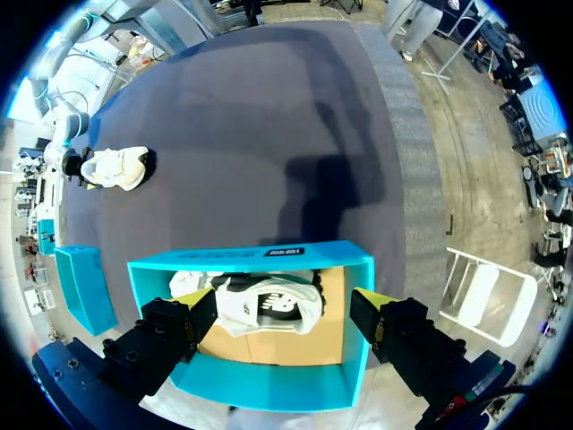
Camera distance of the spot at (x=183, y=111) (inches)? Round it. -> 14 inches.
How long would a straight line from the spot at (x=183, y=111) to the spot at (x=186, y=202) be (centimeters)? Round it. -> 24 centimeters.
